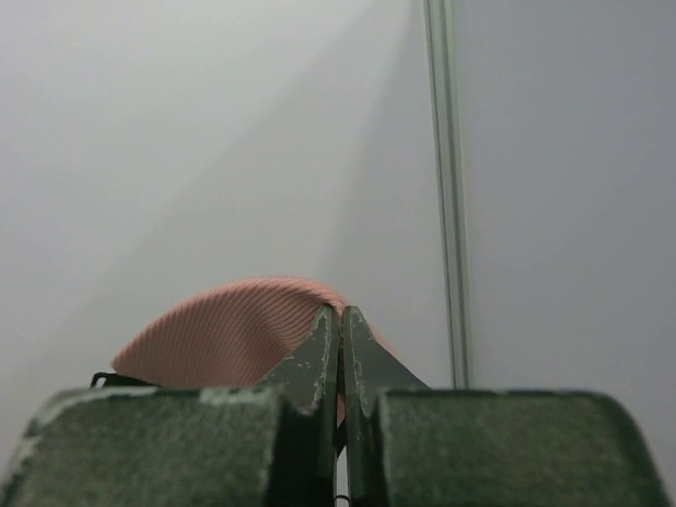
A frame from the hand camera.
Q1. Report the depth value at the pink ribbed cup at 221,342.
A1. About 15 centimeters.

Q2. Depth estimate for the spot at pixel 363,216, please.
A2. About 67 centimeters.

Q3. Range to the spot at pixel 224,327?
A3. About 15 centimeters.

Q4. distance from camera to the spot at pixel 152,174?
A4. About 58 centimeters.

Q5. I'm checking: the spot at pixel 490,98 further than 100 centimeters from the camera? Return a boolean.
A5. False

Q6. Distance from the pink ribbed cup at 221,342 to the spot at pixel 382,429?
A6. About 13 centimeters.

